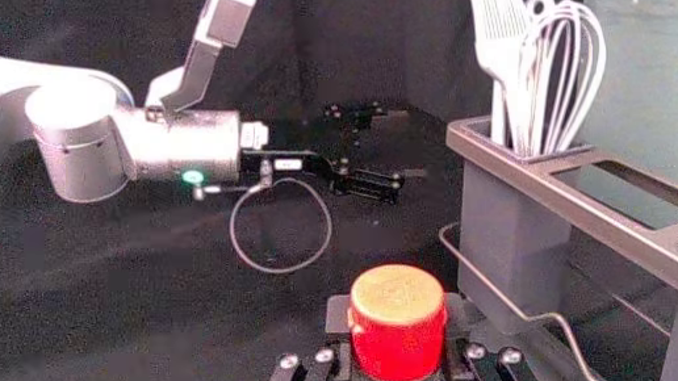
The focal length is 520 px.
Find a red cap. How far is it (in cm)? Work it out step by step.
Location: (397, 321)
Edge pixels: (350, 325), (446, 325)
Apparent size = 446 − 350 = 96 px
Physical size ≈ 2.4 cm
Distance = focal length × physical size ÷ apparent size = 520 × 2.4 ÷ 96 = 13.0 cm
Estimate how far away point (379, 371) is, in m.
0.129
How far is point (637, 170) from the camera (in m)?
0.264
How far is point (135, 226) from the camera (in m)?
0.515
